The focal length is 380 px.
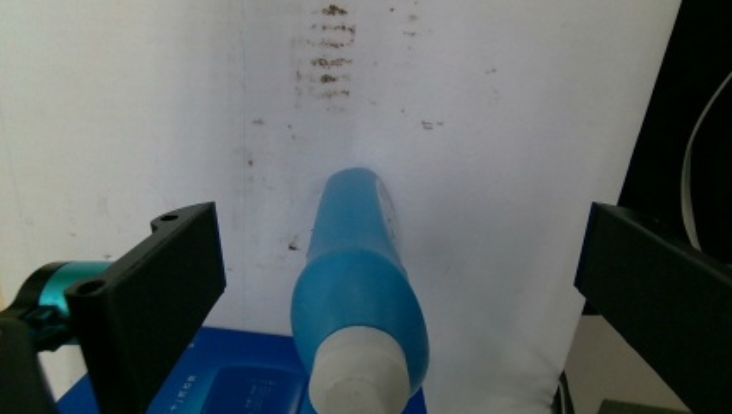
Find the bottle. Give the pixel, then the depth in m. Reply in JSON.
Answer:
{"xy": [359, 292], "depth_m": 0.134}

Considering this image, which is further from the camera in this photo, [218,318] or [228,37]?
[218,318]

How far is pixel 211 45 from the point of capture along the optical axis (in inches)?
10.37

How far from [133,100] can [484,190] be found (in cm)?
27.4

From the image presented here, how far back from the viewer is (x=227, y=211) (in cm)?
30.1

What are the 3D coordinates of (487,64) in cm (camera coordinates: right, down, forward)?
(8.7, -10.3, 26.9)

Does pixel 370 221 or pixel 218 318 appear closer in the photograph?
pixel 370 221

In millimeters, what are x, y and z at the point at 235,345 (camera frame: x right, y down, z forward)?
(-109, 116, 313)

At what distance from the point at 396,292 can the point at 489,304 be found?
22.0 cm

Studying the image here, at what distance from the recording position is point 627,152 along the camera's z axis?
0.289 m

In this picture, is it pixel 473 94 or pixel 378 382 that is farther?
pixel 473 94

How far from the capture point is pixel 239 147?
0.286 m

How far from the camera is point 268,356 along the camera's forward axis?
0.308 metres

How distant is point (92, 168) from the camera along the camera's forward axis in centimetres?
28.9

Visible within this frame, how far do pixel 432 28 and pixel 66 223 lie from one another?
324 millimetres

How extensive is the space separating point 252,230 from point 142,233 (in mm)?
91

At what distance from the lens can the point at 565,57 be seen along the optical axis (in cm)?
26.8

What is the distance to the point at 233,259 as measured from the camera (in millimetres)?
313
